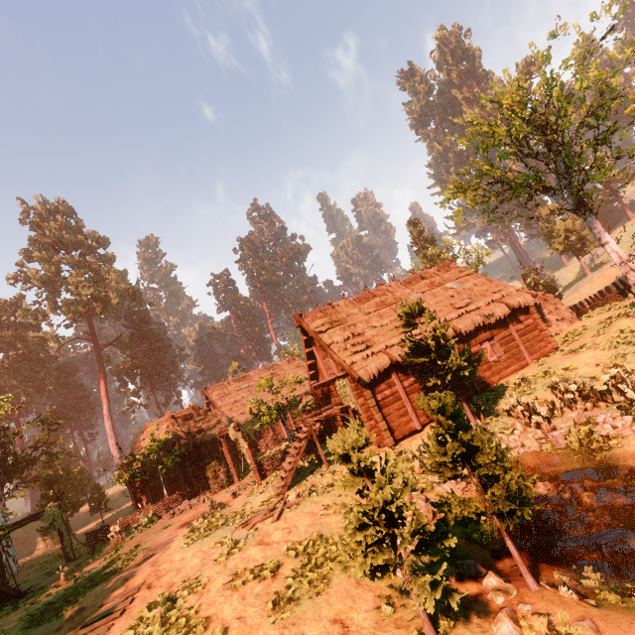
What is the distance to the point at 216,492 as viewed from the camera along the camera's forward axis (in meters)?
20.8

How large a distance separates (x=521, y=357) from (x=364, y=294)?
9.49 meters

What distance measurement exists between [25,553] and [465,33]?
116164mm

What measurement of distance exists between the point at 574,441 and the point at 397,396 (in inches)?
261

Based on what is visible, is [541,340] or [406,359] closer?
[406,359]

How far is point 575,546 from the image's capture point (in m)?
7.25

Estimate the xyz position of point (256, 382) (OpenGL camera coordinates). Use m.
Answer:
(-6.83, -7.28, -35.56)

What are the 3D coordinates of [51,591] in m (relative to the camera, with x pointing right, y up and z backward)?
(-12.49, -12.87, -14.89)

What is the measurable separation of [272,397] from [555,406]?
83.1 feet

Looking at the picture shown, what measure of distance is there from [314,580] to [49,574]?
67.2 ft

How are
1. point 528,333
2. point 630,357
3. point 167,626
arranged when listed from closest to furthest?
1. point 167,626
2. point 630,357
3. point 528,333

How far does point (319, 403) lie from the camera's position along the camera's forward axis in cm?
2180

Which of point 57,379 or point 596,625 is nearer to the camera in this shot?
point 596,625

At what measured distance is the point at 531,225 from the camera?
68.2 m

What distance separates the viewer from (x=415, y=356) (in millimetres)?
14078

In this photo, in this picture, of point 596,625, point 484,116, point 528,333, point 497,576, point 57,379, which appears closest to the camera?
point 596,625

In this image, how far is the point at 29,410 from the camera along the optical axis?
190 ft

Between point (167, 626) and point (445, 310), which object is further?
point (445, 310)

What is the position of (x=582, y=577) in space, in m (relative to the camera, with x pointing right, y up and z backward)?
(5.05, -4.95, -6.04)

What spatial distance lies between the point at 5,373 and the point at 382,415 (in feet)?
222

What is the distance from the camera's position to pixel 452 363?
12.0m

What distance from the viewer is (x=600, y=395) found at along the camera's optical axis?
478 inches

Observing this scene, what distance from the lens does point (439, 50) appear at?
259 feet
